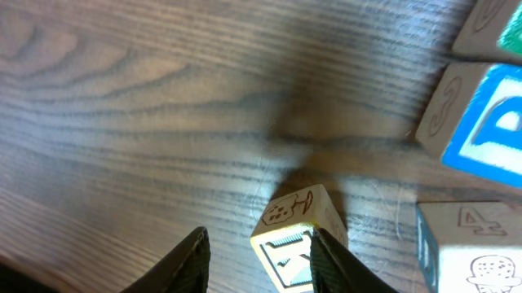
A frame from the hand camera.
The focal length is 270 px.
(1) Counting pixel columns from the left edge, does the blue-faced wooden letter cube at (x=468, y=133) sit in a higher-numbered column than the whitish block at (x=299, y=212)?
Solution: Yes
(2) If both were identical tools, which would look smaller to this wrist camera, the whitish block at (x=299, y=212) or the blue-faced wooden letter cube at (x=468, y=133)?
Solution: The whitish block
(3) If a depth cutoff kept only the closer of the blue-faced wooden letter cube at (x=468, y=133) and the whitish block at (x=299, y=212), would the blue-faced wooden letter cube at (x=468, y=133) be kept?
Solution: Yes
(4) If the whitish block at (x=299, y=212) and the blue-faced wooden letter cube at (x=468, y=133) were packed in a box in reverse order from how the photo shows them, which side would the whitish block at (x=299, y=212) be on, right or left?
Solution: Right
